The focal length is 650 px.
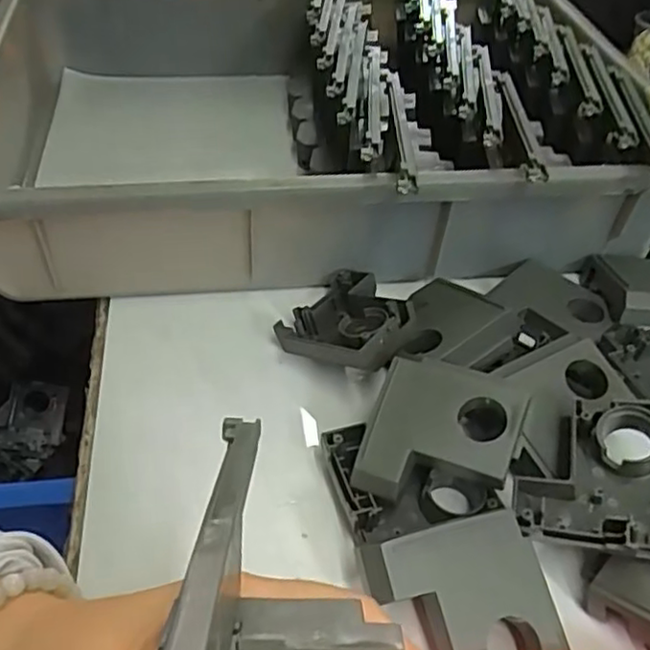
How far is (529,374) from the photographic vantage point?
367 mm

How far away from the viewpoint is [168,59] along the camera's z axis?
2.149 ft

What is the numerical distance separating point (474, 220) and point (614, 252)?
0.124 meters

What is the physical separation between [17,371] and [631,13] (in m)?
0.833

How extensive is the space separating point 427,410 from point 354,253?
14.7 cm

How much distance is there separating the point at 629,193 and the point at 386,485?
258 millimetres

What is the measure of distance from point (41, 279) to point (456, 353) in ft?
0.889

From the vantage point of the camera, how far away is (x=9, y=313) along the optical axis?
74.5 centimetres

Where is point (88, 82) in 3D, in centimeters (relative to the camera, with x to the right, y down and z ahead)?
(-24.4, -24.9, 66.7)

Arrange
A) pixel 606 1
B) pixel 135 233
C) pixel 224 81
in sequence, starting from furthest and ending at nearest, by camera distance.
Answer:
pixel 606 1, pixel 224 81, pixel 135 233

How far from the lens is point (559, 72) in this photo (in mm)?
493

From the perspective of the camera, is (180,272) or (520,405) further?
(180,272)

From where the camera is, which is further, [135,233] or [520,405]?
[135,233]

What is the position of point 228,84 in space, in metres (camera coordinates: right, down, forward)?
(-0.102, -0.253, 0.687)

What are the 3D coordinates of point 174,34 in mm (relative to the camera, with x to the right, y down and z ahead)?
(-142, -275, 615)

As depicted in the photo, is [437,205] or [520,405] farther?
[437,205]

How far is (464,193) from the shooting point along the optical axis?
16.19 inches

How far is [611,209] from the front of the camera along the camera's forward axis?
449 mm

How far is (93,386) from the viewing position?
1.333 feet

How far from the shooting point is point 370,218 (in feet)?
1.372

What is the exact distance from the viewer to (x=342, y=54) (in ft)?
1.632

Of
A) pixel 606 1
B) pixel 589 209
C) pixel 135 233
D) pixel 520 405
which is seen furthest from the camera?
pixel 606 1

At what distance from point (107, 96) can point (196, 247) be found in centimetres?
34.6
